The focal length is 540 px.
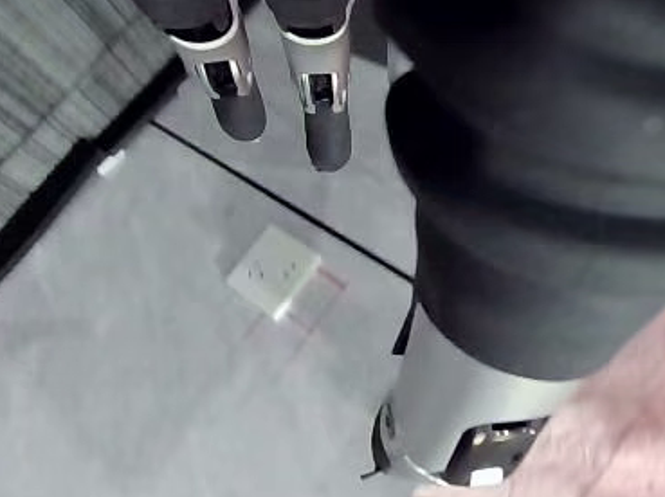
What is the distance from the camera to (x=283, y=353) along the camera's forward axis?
55.8cm

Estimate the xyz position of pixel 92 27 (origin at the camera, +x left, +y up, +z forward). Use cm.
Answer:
(30.3, 28.2, 72.9)

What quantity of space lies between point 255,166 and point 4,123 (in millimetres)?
307

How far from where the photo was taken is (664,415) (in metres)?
0.339

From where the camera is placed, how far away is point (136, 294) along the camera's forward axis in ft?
2.163

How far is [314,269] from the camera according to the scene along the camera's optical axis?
0.590 m

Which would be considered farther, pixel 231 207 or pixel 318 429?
pixel 231 207

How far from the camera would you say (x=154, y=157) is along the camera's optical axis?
2.474ft

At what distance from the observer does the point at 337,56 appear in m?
0.172

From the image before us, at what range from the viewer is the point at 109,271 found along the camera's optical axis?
68.9 cm

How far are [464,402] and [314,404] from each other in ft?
1.205

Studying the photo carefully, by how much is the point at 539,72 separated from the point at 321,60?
0.335 feet

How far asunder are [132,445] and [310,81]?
50.1cm

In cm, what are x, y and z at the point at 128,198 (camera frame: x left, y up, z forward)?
(26.0, 6.4, 73.5)

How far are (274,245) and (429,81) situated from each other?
0.531 m

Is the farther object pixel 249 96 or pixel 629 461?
pixel 629 461

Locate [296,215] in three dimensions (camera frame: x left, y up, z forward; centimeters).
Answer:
(4.1, 3.8, 63.2)

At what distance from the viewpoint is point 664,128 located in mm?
80

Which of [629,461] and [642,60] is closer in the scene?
[642,60]

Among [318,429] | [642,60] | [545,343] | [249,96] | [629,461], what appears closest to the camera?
[642,60]

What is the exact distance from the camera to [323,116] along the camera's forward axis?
202 millimetres

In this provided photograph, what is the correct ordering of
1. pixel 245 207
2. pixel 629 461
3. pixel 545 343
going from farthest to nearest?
pixel 245 207 > pixel 629 461 > pixel 545 343

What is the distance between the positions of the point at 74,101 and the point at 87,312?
288 mm
